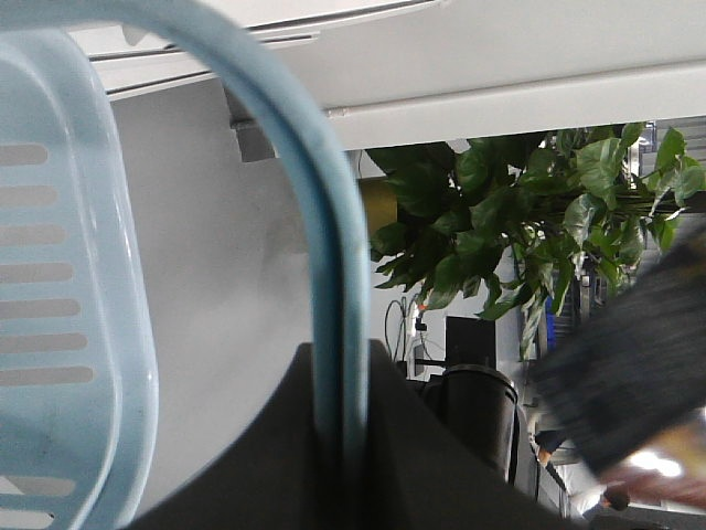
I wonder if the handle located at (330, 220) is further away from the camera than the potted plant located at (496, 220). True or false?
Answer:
false
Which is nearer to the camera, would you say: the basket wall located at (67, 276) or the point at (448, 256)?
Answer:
The basket wall located at (67, 276) is nearer the lens.
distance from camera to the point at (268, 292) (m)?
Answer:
Its depth is about 1.733 meters.
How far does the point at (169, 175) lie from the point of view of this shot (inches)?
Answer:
About 53.9 inches from the camera.
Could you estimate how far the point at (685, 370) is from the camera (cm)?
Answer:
About 18.6 centimeters.
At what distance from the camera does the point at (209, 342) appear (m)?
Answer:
It's about 1.466 meters away.
